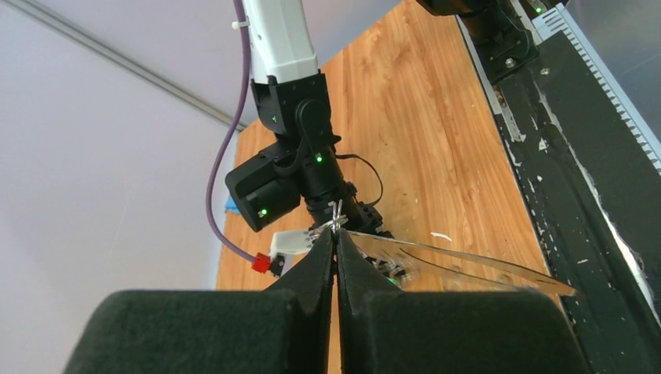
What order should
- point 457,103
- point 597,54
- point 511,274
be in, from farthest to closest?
point 457,103 > point 597,54 > point 511,274

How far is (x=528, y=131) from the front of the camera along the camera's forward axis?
1.402 ft

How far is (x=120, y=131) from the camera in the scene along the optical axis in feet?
2.708

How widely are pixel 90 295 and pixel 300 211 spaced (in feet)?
1.456

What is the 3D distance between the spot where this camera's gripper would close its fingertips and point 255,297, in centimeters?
11.5

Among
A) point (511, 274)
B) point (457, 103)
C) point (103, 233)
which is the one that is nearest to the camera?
point (511, 274)

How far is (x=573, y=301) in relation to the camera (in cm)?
33.1

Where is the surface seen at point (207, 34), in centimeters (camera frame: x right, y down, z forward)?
(-32.5, -39.4, 84.4)

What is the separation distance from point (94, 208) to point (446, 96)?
29.39 inches

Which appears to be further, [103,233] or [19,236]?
[103,233]

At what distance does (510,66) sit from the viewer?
18.56 inches

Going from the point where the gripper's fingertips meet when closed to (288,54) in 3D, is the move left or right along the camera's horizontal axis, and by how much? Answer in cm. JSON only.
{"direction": "left", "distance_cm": 4.5}

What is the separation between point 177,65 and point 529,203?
0.918 metres

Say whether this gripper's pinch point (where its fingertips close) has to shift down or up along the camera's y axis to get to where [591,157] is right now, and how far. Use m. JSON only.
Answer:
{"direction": "up", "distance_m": 0.055}

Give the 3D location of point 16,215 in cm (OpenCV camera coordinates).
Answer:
(-59.6, 4.7, 62.1)

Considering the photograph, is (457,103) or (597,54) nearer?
(597,54)

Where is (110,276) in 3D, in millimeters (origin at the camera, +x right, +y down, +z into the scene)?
(-469, 179, 690)

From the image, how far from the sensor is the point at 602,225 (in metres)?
0.337

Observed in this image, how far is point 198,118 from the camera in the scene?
101.7 centimetres

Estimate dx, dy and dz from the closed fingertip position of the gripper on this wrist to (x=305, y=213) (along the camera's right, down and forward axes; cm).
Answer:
(-6.1, 2.7, 53.5)

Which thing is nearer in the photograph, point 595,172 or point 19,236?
point 595,172

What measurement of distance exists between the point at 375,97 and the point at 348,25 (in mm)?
273

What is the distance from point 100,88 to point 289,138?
2.437 feet

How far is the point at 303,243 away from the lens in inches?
16.54

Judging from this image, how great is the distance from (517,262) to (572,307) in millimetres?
67

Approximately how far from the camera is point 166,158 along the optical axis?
0.890 metres

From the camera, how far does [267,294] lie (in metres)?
0.034
